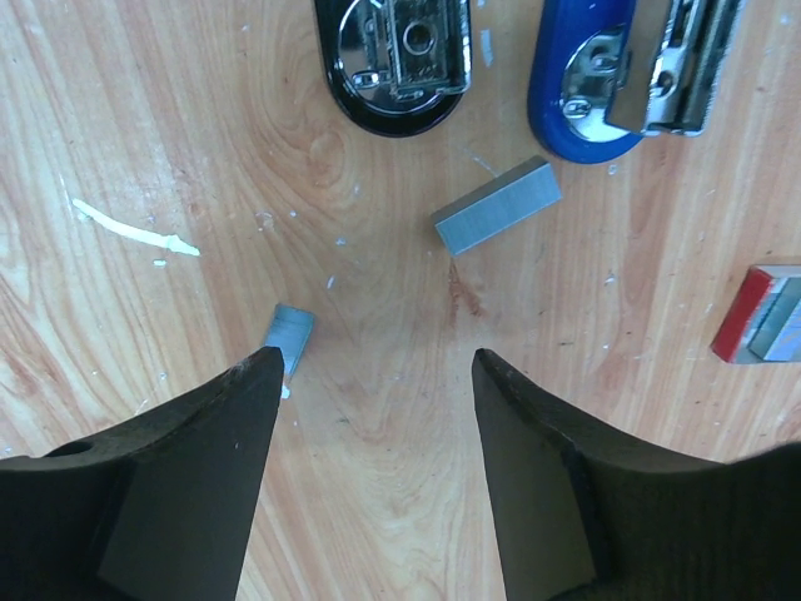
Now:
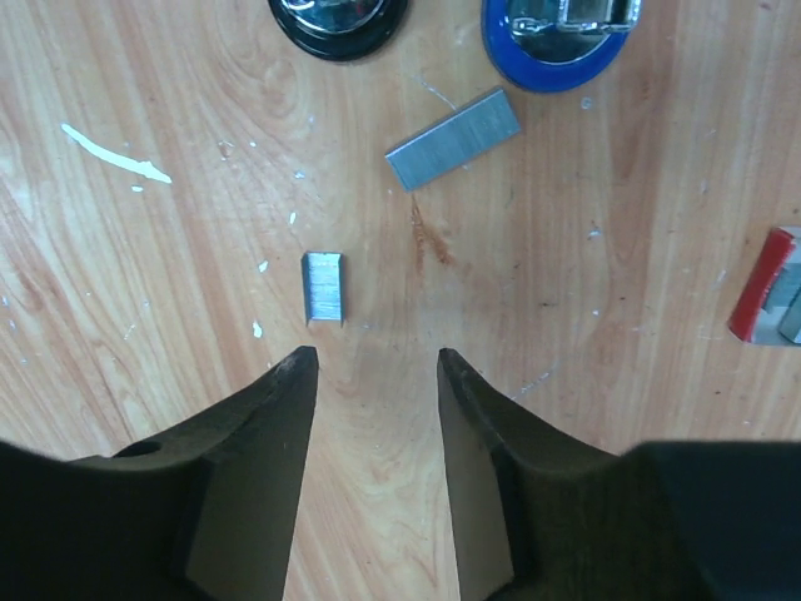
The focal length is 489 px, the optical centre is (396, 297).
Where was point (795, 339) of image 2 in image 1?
[765, 357]
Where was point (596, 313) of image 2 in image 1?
[606, 347]
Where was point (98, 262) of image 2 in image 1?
[108, 339]
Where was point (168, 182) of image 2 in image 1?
[196, 254]
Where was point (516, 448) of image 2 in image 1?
on the gripper
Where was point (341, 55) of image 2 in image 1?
[396, 132]
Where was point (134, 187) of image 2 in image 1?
[157, 261]
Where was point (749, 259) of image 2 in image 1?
[730, 293]
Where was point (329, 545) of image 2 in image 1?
[344, 581]
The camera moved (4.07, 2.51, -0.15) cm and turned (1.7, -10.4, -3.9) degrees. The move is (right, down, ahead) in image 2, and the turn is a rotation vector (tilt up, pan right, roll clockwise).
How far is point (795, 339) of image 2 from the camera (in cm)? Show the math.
Same point in image 1: (765, 357)
Lens distortion: small
Without the rotation = (765, 357) rotated by (-1.7, 10.4, 3.9) degrees = (924, 417)
Disparity in x = 924 - 795 = 129 px
Pixels from centre = 924 - 396 = 528 px
Depth = (focal length · move right - pixels from centre · move ahead) / disparity = (489 · 4.07 - 528 · (-0.15)) / 129 = (1990.23 - (-79.2)) / 129 = 2069.43 / 129 = 16.0 cm
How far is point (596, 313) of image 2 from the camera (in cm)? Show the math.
Same point in image 1: (606, 347)
Lens distortion: small
Without the rotation = (606, 347) rotated by (-1.7, 10.4, 3.9) degrees = (717, 387)
Disparity in x = 717 - 596 = 121 px
Pixels from centre = 717 - 396 = 321 px
Depth = (focal length · move right - pixels from centre · move ahead) / disparity = (489 · 4.07 - 321 · (-0.15)) / 121 = (1990.23 - (-48.15)) / 121 = 2038.38 / 121 = 16.8 cm
